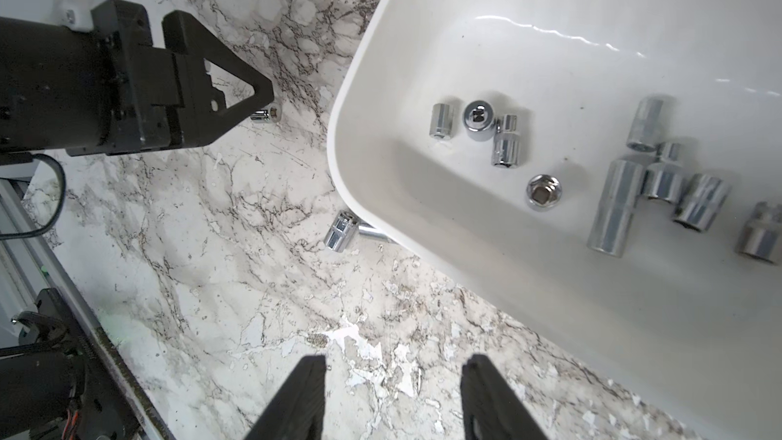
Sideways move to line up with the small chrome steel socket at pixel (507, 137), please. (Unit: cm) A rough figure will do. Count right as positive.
7
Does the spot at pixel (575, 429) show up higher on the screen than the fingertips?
no
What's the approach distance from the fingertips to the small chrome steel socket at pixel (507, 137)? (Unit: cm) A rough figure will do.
13
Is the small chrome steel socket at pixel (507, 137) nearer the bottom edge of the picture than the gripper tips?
no
